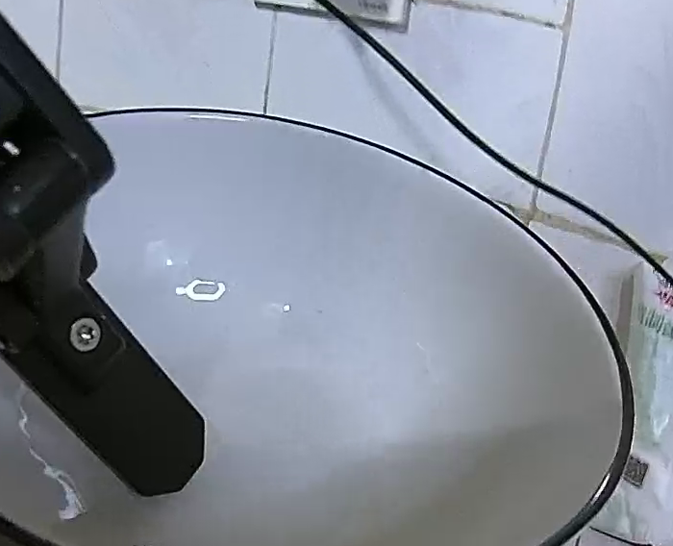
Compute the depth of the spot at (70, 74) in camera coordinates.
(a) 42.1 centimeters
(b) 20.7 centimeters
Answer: a
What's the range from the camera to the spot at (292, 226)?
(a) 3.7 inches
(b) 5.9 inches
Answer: b
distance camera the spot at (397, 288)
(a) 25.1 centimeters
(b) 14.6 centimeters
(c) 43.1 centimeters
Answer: b
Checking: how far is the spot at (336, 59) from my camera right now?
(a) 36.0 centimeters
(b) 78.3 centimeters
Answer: a
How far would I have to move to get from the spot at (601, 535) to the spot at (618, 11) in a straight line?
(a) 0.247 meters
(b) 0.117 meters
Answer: a
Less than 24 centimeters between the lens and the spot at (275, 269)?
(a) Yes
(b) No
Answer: a
